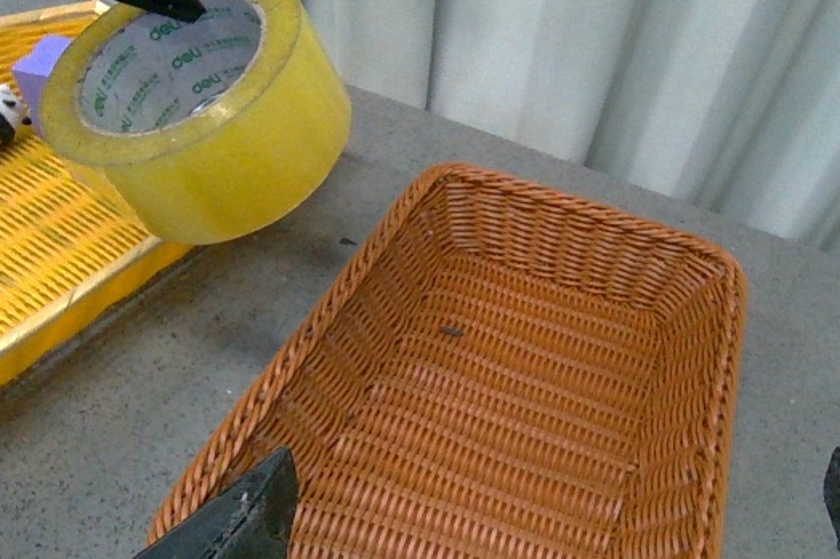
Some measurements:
Assuming the gripper stays put, which way should the tape be moved to align with it? Answer left or right. Right.
Taking the tape as the fixed target, in which direction, right or left, must the empty basket seen at x=513, y=394 travel within the frame? Left.
Approaching the tape: gripper down or up in the image? Up.
With respect to the picture, does the tape head down or up to reach the empty basket seen at x=513, y=394? Down.
In the direction the gripper is pointing, would moving 10 cm leave the fingertips short of the tape? Yes.
For the empty basket seen at x=513, y=394 to reach the tape, which depth direction relative to the camera is needed: farther or closer? Closer.
